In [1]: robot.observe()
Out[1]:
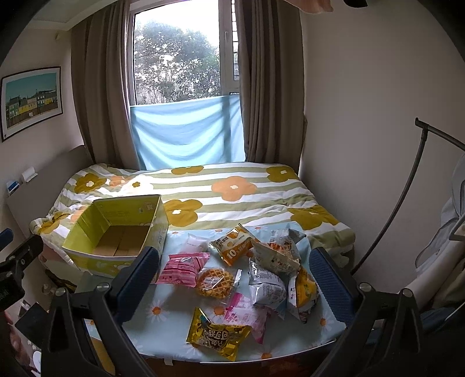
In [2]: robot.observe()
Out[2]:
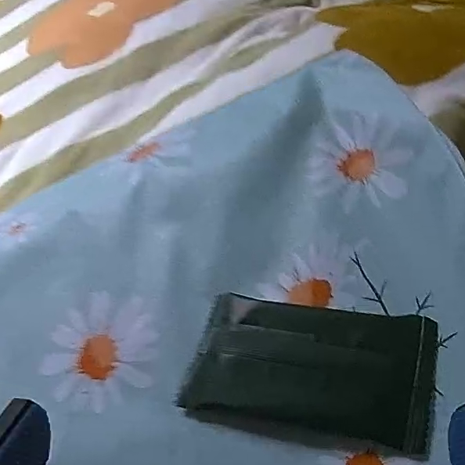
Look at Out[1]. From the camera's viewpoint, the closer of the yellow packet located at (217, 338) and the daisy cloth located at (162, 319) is the yellow packet.
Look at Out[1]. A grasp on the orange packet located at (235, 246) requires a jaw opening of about 105 mm.
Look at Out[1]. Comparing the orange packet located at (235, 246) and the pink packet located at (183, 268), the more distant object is the orange packet.
